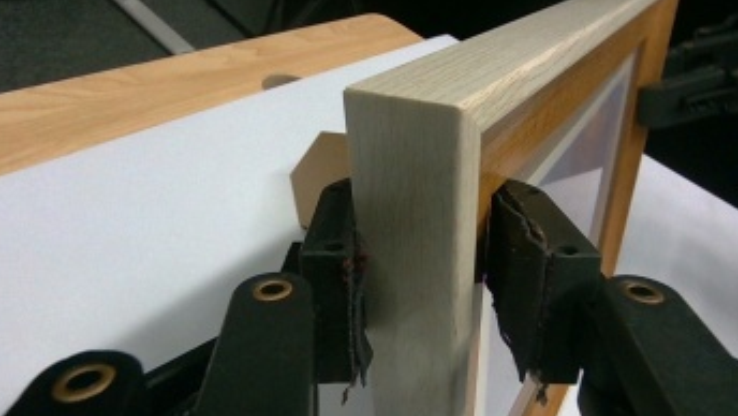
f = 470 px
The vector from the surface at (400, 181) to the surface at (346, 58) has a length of 458mm.
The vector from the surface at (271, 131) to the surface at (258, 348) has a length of 306mm.
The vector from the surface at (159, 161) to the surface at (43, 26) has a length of 1515mm.
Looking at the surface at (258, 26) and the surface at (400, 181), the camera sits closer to the surface at (400, 181).
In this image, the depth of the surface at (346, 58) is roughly 507mm.
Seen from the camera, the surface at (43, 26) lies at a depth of 1436mm.
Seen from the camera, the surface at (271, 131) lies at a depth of 352mm.
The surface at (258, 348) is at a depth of 61mm.
